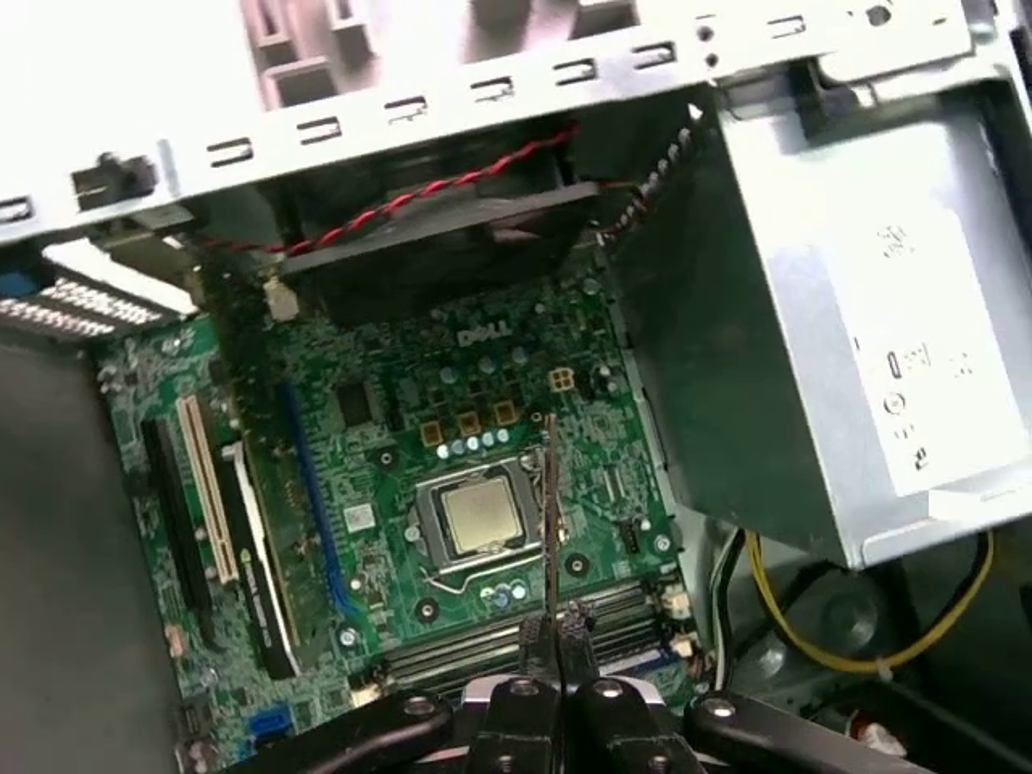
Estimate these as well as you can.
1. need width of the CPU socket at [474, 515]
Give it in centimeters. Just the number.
5.6
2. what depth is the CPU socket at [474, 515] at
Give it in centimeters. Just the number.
30.3
